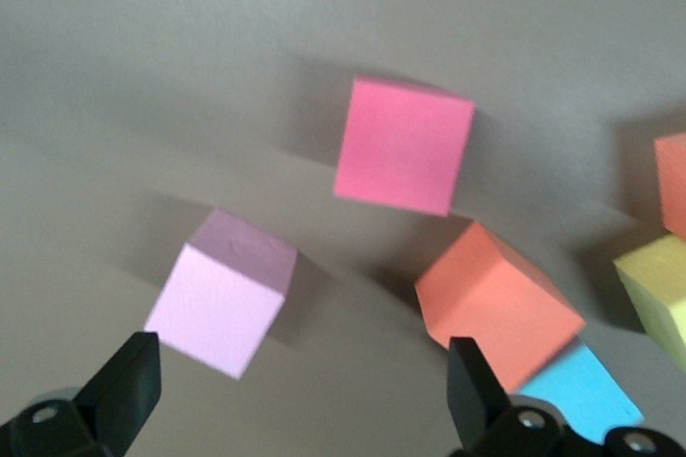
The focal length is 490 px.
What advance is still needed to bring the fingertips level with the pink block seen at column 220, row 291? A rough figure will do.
0.10m.
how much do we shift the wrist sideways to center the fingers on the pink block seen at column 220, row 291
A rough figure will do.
Left by 0.05m.
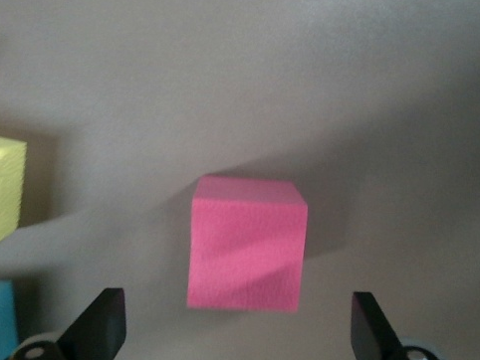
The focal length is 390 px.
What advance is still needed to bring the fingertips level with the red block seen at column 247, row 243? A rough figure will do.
0.04m.
